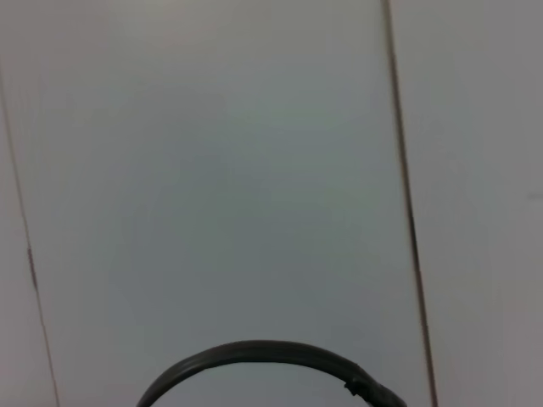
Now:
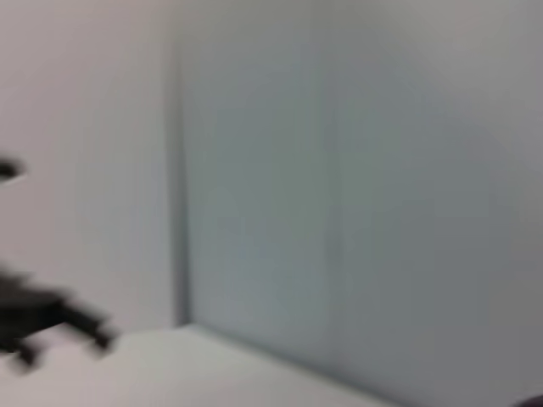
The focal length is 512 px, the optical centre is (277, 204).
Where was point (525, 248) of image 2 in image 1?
[263, 217]
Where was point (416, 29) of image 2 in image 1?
out of view
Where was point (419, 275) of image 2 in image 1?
[158, 268]
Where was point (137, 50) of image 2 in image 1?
out of view
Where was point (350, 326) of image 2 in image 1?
[89, 347]
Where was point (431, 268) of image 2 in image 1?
[170, 258]
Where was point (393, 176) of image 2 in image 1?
[108, 152]
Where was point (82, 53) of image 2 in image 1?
out of view
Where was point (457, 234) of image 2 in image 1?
[192, 213]
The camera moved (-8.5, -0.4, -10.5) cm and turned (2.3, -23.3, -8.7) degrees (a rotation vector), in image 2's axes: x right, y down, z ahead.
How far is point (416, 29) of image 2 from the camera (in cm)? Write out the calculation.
In image 1: out of view, so can't triangulate
Estimated depth ≈ 57.9 cm
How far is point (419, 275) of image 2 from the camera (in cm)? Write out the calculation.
In image 1: (158, 268)
Lens distortion: small
With the camera's turn undone = (158, 268) rotated by (-2.3, 23.3, 8.7) degrees = (359, 285)
Parallax in x = 359 − 419 = -60 px
Pixels from centre = 359 − 277 = 82 px
Depth = (focal length × move right − pixels from centre × move ahead) / parallax = (512 × (-8.5) − 82 × (-10.5)) / (-60) = (-4352 − (-861)) / (-60) = -3491 / (-60) = 58.2 cm
